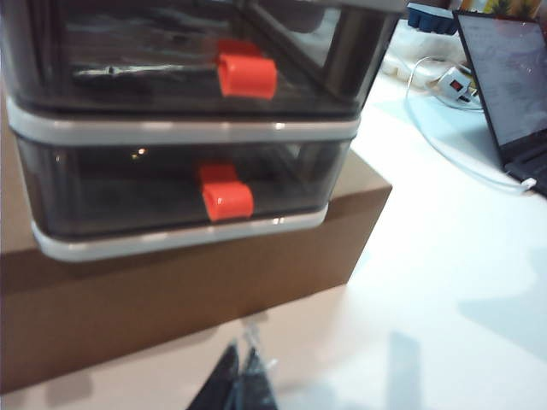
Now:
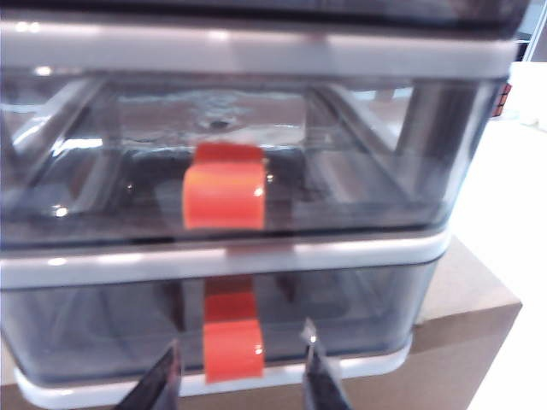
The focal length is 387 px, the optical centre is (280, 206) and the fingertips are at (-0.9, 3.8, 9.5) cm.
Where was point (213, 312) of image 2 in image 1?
[208, 177]
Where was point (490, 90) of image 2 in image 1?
[391, 22]
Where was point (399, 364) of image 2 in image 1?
[321, 222]
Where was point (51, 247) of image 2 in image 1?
[106, 113]
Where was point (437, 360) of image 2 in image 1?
[339, 226]
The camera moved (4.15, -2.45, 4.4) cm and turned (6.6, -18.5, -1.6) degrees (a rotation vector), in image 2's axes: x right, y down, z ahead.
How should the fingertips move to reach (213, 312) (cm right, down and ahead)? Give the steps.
Same point in image 1: (208, 177)
Lens distortion: small
Without the rotation = (208, 177) rotated by (-6.6, 18.5, 1.6) degrees = (334, 222)
Shift in x = 334 − 213 = 121 px
Pixels from centre = 334 − 280 = 54 px
Depth = (focal length × move right − pixels from centre × move ahead) / shift = (387 × 4.15 − 54 × 4.4) / 121 = (1606.05 − 237.6) / 121 = 1368.45 / 121 = 11.3 cm
Right of the camera = (x − centre x) × depth / focal length = (213 − 280) × 11.3 / 387 = -2.0 cm
Down from the camera = (y − centre y) × depth / focal length = (312 − 206) × 11.3 / 387 = 3.1 cm
From the fingertips = (right, down, depth) − fingertips = (-2.0, 3.1, 11.3) − (-0.9, 3.8, 9.5) = (-1.1, -0.7, 1.8) cm
Would closing now pinch that exact spot? no
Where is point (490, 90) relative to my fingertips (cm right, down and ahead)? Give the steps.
Same point in image 1: (391, 22)
Lens distortion: small
Without the rotation = (391, 22) rotated by (-6.6, 18.5, 1.6) degrees = (541, 55)
Shift in x = 541 − 490 = 51 px
Pixels from centre = 541 − 280 = 261 px
Depth = (focal length × move right − pixels from centre × move ahead) / shift = (387 × 4.15 − 261 × 4.4) / 51 = (1606.05 − 1148.4) / 51 = 457.65 / 51 = 9.0 cm
Right of the camera = (x − centre x) × depth / focal length = (490 − 280) × 9.0 / 387 = 4.9 cm
Down from the camera = (y − centre y) × depth / focal length = (90 − 206) × 9.0 / 387 = -2.7 cm
From the fingertips = (right, down, depth) − fingertips = (4.9, -2.7, 9.0) − (-0.9, 3.8, 9.5) = (5.8, -6.5, -0.5) cm
Would closing now pinch that exact spot? no
